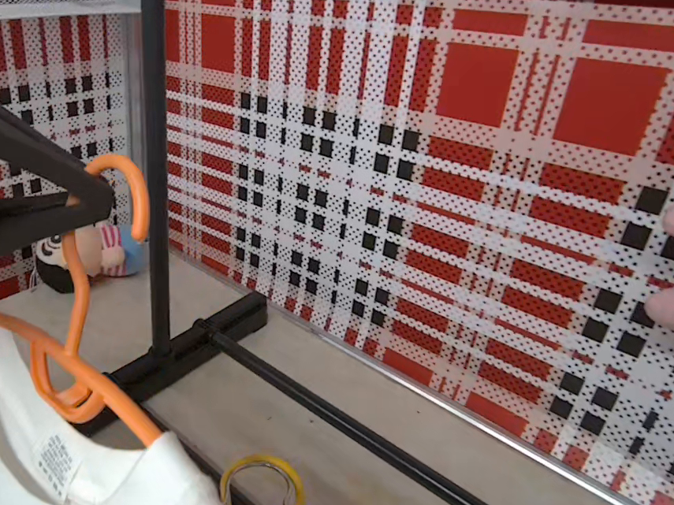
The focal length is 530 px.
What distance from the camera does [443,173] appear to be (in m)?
0.663

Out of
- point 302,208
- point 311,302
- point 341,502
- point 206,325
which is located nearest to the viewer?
point 341,502

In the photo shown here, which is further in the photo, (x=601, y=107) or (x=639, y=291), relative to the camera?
(x=639, y=291)

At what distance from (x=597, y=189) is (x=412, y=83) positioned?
0.205 m

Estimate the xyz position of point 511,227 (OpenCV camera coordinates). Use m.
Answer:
(0.173, -0.024, 0.645)

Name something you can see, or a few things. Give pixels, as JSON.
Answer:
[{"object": "orange hanger", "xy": [79, 299]}, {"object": "yellow hook", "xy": [294, 484]}]

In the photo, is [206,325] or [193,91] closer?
[206,325]

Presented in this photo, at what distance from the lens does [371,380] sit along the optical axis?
711 mm

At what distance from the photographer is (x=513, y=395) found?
0.708 meters

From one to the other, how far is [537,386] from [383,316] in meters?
0.191

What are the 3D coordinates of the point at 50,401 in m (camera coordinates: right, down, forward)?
(-0.149, 0.073, 0.248)

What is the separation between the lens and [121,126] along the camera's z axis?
2.824ft

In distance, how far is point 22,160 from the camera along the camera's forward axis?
193mm

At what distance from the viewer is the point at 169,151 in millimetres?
893

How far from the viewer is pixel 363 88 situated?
0.676 meters

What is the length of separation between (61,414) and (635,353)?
563mm

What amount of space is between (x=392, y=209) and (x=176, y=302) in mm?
339

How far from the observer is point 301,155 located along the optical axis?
0.755m
